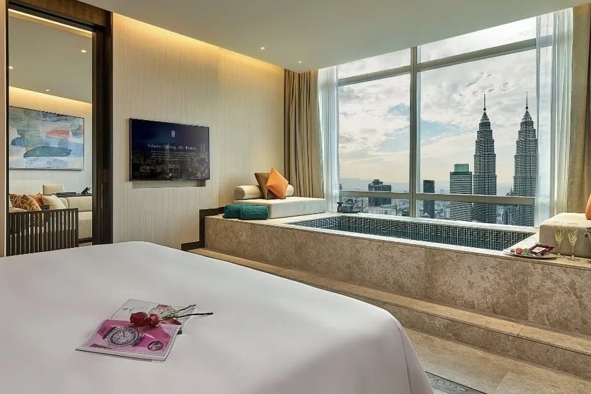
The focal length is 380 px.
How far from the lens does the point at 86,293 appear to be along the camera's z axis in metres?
1.39

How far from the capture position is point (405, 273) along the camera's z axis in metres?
3.06

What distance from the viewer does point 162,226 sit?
4668 mm

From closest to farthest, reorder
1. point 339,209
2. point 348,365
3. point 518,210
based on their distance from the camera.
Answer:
point 348,365, point 518,210, point 339,209

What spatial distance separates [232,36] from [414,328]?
375 centimetres

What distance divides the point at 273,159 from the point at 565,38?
413 cm

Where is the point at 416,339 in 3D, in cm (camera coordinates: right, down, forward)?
(83, 97, 262)

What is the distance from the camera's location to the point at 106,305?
49.8 inches

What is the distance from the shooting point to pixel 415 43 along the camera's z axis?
474 centimetres

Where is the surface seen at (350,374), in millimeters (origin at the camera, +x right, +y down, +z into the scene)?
(140, 454, 984)

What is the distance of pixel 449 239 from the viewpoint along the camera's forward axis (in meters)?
4.15

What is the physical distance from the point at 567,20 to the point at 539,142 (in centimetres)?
127

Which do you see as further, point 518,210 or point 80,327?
point 518,210

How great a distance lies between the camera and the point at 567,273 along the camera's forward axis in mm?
2337

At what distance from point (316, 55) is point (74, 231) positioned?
3.73 metres

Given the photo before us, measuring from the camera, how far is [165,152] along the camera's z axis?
4.65 metres

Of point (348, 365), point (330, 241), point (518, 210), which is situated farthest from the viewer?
point (518, 210)

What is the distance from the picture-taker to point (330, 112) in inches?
241

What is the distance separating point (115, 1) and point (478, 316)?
4107mm

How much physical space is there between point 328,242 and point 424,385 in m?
2.43

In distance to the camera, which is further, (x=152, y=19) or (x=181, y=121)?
(x=181, y=121)

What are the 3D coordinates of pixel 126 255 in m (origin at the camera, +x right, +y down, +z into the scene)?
(-0.88, 0.30, 1.98)

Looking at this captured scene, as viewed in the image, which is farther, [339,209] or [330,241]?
[339,209]
